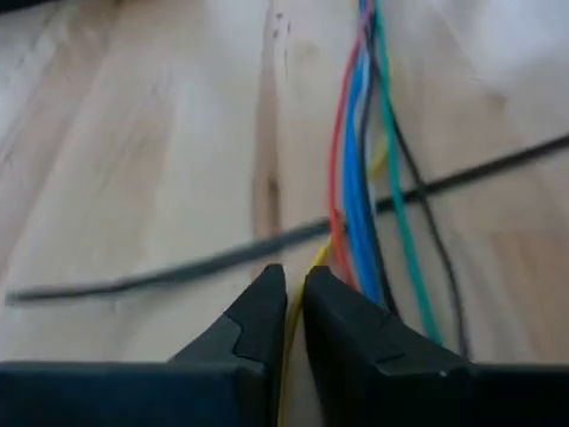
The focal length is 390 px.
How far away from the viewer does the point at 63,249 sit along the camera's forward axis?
0.12 metres

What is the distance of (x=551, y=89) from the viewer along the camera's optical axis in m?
0.15

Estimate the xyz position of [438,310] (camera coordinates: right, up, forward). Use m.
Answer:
(0.041, -0.026, 0.105)

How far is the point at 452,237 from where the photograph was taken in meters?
0.12

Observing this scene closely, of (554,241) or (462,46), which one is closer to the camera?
(554,241)

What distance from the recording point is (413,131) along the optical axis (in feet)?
0.47

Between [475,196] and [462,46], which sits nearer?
[475,196]

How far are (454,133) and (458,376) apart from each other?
0.12 metres

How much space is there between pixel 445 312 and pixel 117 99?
15.1 cm

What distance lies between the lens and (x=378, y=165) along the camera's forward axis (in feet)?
0.44

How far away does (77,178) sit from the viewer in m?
0.14

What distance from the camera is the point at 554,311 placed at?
0.337 ft

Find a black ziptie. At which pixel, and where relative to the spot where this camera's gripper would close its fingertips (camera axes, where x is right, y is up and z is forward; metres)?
(488, 166), offset (0.066, 0.035, 0.021)

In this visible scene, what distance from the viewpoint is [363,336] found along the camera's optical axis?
6.6cm

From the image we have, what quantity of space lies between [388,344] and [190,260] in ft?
0.23

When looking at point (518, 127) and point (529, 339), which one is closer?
point (529, 339)

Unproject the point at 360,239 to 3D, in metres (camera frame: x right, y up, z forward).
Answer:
(0.023, -0.008, 0.118)
